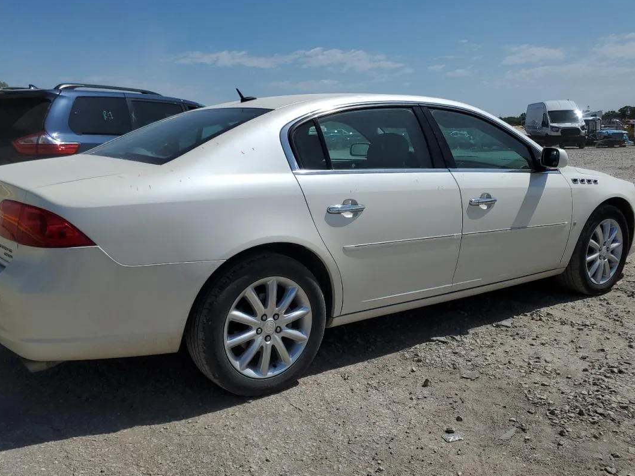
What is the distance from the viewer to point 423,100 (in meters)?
4.13

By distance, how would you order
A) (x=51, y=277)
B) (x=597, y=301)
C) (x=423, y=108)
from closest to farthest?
(x=51, y=277) → (x=423, y=108) → (x=597, y=301)

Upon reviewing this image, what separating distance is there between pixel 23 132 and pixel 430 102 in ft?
14.5

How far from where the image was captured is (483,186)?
4075 millimetres

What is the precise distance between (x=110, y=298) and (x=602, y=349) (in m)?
2.90

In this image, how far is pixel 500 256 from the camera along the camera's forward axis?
4.21 meters

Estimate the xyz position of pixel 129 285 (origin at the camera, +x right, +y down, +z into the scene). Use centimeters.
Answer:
(-83, 21, 280)

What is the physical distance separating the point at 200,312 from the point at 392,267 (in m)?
1.18

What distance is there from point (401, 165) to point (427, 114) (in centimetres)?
48

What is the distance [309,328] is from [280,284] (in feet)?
1.01

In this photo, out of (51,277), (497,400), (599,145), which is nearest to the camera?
(51,277)

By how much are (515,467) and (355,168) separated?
5.77ft

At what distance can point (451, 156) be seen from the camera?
4052mm

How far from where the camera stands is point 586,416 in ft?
10.0

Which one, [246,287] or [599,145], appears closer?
[246,287]

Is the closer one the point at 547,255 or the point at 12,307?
the point at 12,307

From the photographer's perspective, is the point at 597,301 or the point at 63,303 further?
the point at 597,301

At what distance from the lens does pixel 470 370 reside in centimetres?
362

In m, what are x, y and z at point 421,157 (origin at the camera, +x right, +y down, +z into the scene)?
(0.64, -0.49, 3.93)

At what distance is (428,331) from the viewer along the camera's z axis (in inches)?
167

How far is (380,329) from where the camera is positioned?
427cm

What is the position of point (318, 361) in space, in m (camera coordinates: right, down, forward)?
(0.01, 0.73, 3.75)

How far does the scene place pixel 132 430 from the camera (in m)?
2.91
